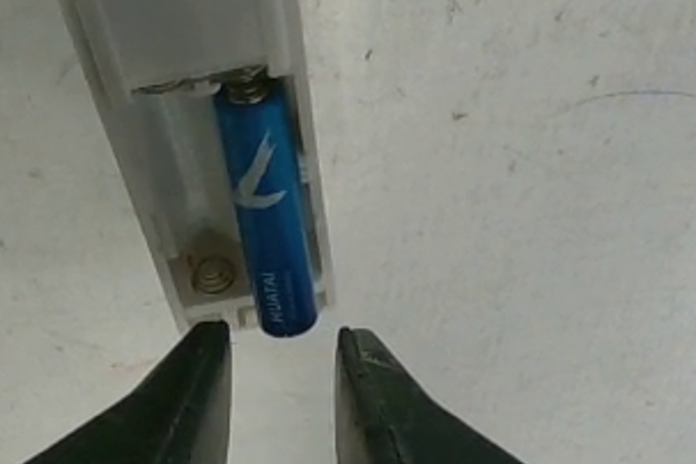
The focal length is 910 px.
the blue battery at <253, 122> width estimate ... 1.0 cm
